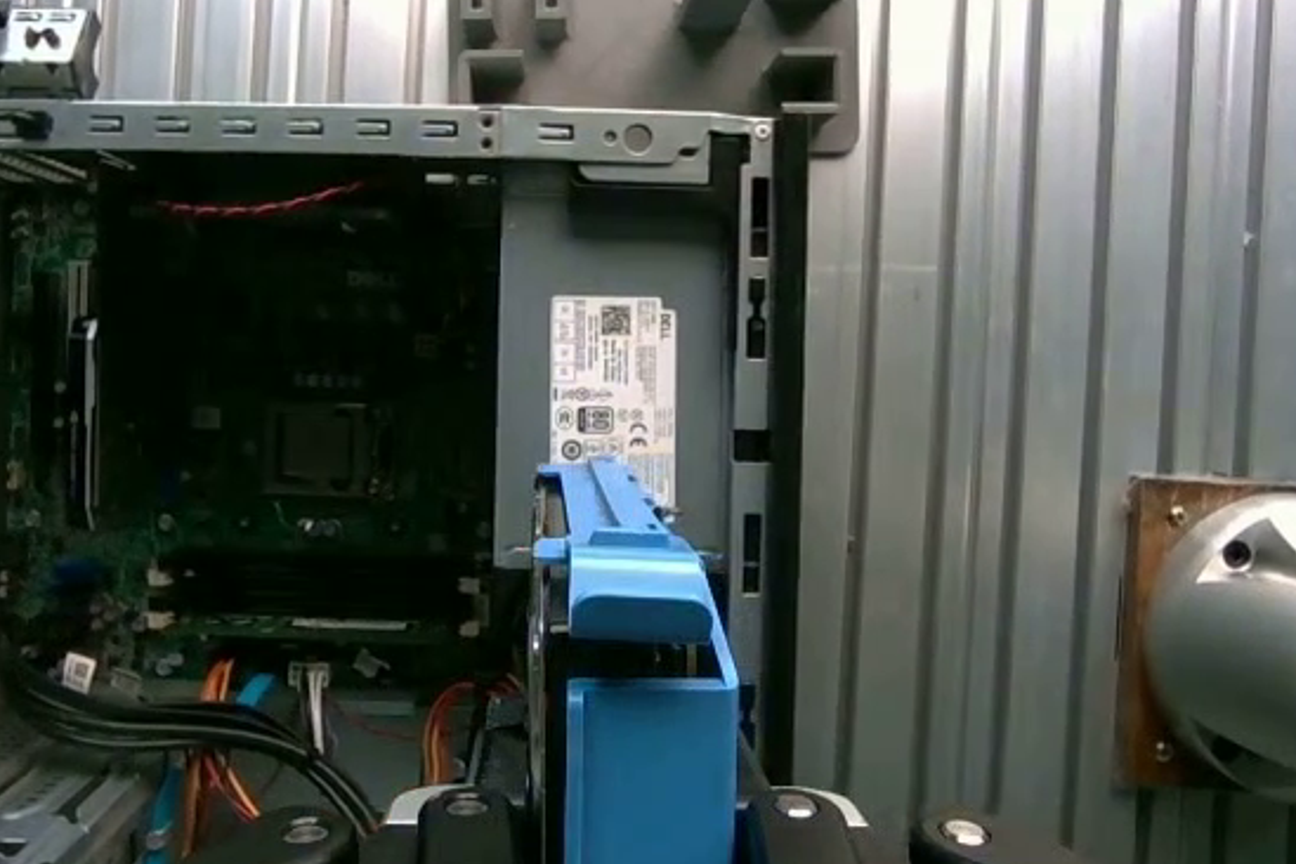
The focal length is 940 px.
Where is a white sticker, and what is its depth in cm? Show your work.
Pixel: (614, 376)
Endpoints: (551, 400), (676, 403)
Size in the image = √((676 − 551)² + (403 − 400)²) = 125 px
Physical size ≈ 4.3 cm
Depth = focal length × physical size ÷ size in the image = 940 × 4.3 ÷ 125 = 32.3 cm
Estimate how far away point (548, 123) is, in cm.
30.5
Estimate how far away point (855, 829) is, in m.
0.108
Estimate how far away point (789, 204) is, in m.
0.308
